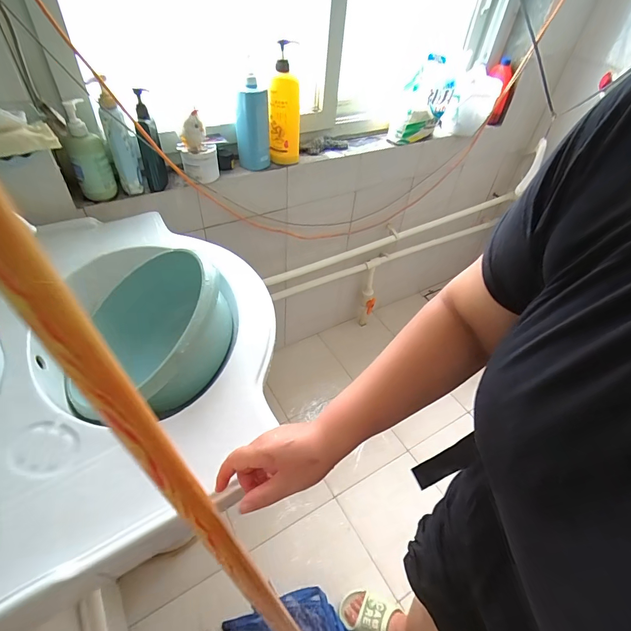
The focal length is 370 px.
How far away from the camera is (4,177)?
65.6 centimetres

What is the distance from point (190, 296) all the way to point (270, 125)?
520mm

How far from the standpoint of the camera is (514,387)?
24.5 centimetres

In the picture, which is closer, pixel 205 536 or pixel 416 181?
pixel 205 536

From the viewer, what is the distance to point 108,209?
2.760 feet

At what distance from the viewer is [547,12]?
1.142 meters

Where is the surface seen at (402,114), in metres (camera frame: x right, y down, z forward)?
(0.267, -0.615, 1.127)

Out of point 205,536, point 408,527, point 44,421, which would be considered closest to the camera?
point 205,536

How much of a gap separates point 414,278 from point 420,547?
1373 millimetres

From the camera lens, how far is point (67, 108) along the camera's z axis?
2.354 feet

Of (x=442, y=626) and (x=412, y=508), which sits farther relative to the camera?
(x=412, y=508)

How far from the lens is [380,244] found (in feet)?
4.478

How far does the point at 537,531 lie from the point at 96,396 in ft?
0.929

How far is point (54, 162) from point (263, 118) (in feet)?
1.625

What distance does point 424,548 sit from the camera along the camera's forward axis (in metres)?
0.619

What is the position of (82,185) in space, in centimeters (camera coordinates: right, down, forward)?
(-49.8, -27.7, 78.8)

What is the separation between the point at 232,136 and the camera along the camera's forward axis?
0.979m

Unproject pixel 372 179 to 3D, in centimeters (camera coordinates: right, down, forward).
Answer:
(18.4, -43.8, 119.0)

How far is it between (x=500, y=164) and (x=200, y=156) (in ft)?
4.032

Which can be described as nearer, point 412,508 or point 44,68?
point 44,68

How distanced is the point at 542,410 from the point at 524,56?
1486mm

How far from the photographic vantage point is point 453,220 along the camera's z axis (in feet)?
5.064

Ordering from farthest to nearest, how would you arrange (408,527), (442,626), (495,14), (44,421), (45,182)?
(495,14), (408,527), (45,182), (442,626), (44,421)
